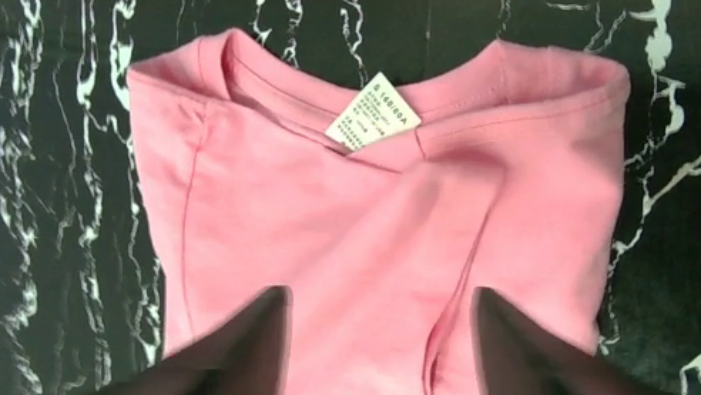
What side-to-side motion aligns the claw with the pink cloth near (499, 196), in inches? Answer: right by 1.9
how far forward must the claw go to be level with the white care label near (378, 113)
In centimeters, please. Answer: 12.4
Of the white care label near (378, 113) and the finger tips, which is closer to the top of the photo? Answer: the white care label near (378, 113)
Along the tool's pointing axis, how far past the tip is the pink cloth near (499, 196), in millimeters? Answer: 76
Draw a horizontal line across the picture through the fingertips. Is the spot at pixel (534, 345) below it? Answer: yes
